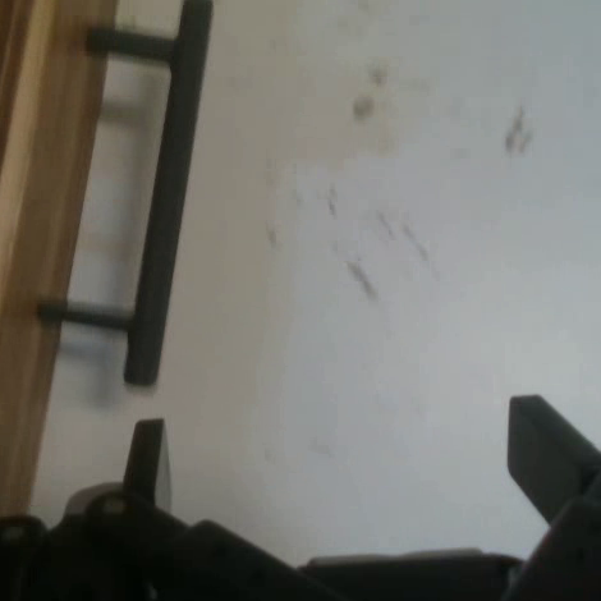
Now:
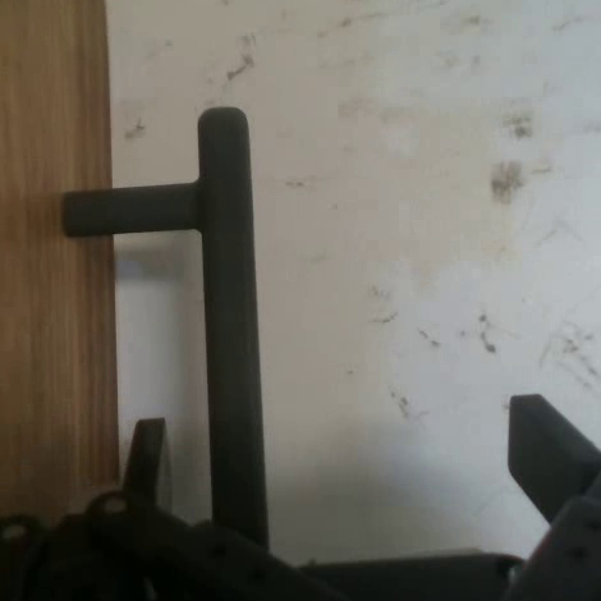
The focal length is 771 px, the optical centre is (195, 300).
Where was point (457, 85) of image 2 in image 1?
[351, 47]
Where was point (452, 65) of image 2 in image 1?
[350, 34]
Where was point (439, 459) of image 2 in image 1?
[288, 276]
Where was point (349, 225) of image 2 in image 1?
[264, 119]
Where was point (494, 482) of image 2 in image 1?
[319, 296]
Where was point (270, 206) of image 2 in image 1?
[215, 95]
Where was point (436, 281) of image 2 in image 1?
[311, 166]
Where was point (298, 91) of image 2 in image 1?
[250, 26]
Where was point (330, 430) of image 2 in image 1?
[222, 246]
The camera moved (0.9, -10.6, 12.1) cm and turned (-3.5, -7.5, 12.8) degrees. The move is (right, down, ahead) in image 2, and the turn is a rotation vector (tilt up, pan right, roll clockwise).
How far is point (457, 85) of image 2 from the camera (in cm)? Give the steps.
Same point in image 1: (351, 47)
Lens distortion: small
Without the rotation = (351, 47) rotated by (3.5, 7.5, -12.8) degrees = (394, -57)
Disparity in y = -57 − 85 = -142 px
Pixels from centre = -57 − 300 = -357 px
Depth = (focal length × move down − pixels from centre × move ahead) / disparity = (771 × (-10.6) − (-357) × 12.1) / (-142) = (-8172.6 − (-4319.7)) / (-142) = -3852.9 / (-142) = 27.1 cm
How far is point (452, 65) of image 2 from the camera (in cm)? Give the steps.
Same point in image 1: (350, 34)
Lens distortion: small
Without the rotation = (350, 34) rotated by (3.5, 7.5, -12.8) degrees = (390, -70)
Disparity in y = -70 − 65 = -135 px
Pixels from centre = -70 − 300 = -370 px
Depth = (focal length × move down − pixels from centre × move ahead) / disparity = (771 × (-10.6) − (-370) × 12.1) / (-135) = (-8172.6 − (-4477)) / (-135) = -3695.6 / (-135) = 27.4 cm
